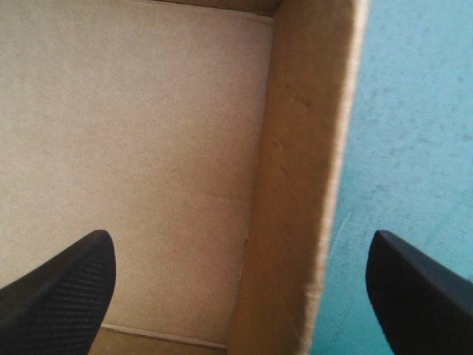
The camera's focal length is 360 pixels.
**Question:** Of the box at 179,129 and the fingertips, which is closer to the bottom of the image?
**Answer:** The fingertips

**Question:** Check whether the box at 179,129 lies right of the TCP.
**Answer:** No

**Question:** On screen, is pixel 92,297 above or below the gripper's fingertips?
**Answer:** Below

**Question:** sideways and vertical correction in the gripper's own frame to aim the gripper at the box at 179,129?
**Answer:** 0.030 meters left and 0.022 meters up

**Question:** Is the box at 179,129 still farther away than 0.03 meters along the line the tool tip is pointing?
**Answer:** Yes

